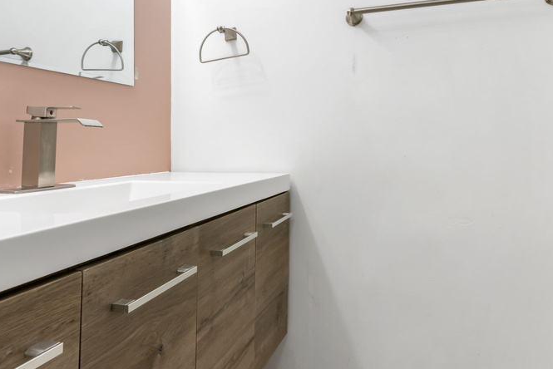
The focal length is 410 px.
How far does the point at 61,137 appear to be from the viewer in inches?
46.5

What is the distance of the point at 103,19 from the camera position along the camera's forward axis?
1286 mm

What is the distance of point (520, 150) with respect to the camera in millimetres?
1245

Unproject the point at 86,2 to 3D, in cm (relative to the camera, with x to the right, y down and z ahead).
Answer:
(-55, -54, 122)

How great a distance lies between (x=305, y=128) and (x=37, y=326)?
107 centimetres

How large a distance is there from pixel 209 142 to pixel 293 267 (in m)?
0.57

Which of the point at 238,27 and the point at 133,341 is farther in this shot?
the point at 238,27

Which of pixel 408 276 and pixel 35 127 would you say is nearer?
pixel 35 127

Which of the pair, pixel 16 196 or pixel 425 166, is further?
pixel 425 166

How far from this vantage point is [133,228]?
691 millimetres

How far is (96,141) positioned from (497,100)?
128 centimetres

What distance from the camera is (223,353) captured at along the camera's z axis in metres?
1.02

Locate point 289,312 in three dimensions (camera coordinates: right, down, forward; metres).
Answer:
(0.06, 0.46, 1.55)

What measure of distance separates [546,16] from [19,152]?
1.56 m

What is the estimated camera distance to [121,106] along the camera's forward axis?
1.41 m

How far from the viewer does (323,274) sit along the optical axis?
4.87 feet

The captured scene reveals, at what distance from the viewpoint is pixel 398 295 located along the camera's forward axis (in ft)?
4.63

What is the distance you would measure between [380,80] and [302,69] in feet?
0.94

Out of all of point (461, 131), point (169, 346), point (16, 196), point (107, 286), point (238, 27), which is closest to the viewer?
point (107, 286)

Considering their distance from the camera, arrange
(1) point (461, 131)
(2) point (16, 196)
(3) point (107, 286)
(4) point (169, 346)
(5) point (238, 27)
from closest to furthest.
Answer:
(3) point (107, 286), (4) point (169, 346), (2) point (16, 196), (1) point (461, 131), (5) point (238, 27)

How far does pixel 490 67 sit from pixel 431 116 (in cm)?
25

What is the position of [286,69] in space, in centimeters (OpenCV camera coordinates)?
(4, -43, 147)

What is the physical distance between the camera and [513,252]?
4.21ft
